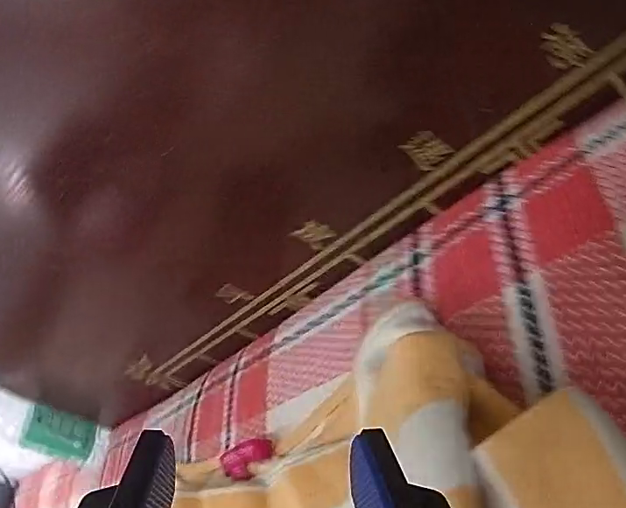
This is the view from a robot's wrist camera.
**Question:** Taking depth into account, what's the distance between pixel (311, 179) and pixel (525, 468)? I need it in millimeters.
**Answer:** 160 millimeters

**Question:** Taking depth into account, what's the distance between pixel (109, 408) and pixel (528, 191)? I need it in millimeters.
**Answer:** 431 millimeters

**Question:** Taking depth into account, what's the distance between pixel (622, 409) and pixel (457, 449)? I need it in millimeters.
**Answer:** 53 millimeters

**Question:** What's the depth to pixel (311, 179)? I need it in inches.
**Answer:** 9.6 inches

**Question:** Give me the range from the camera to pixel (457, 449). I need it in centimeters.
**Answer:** 13.8 centimeters

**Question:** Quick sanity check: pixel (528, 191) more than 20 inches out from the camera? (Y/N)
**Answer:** N

